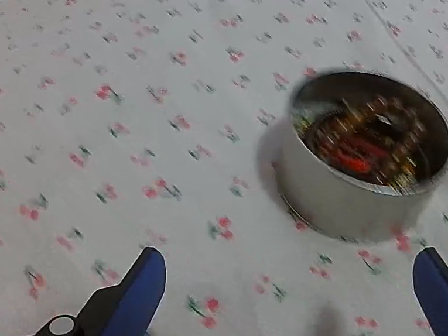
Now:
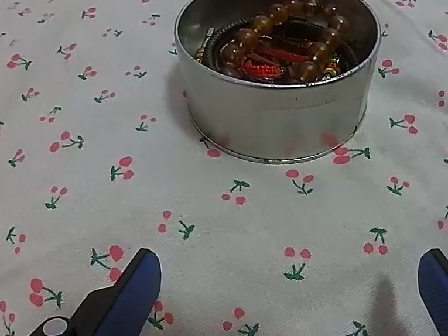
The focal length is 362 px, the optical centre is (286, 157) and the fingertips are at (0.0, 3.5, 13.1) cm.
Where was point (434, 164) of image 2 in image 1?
out of view
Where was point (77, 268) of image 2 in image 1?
[174, 313]
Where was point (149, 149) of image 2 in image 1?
[245, 214]
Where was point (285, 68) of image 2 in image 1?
[370, 163]
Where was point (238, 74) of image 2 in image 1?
[333, 163]
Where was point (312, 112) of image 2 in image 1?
[394, 210]
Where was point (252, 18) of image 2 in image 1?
[346, 110]
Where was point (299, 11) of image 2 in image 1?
[385, 110]
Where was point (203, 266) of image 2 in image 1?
[293, 325]
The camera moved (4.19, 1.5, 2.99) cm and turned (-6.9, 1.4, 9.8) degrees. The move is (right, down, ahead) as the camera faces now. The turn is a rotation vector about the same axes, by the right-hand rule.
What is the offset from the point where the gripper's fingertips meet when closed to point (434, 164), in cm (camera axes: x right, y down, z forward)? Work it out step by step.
Match in image 1: out of view, so can't triangulate
Depth ≈ 16.5 cm
Right of the camera ≈ 7.2 cm
Down from the camera ≈ 0.4 cm
Offset = (right, down, depth) - fingertips = (7.2, 0.4, 16.5) - (0.0, 3.5, 13.1) = (7.2, -3.1, 3.4) cm
Would closing now pinch that exact spot? no
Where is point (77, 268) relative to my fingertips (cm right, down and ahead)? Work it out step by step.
Match in image 1: (174, 313)
Lens distortion: too large to triangulate
Depth ≈ 13.1 cm
Right of the camera ≈ -8.9 cm
Down from the camera ≈ 4.8 cm
Offset = (right, down, depth) - fingertips = (-8.9, 4.8, 13.1) - (0.0, 3.5, 13.1) = (-8.9, 1.3, 0.0) cm
Would closing now pinch that exact spot? no
